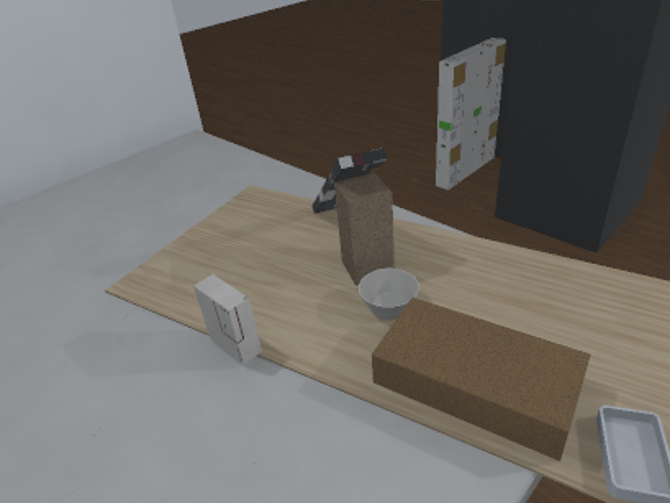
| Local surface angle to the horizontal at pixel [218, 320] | 90° |
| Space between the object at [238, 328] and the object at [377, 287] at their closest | 10.2 centimetres |
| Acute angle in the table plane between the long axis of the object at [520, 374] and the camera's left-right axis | 32° |
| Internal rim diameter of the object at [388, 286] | 5.6 centimetres |
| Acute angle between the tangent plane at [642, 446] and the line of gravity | 90° |
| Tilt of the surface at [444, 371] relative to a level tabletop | 1° |
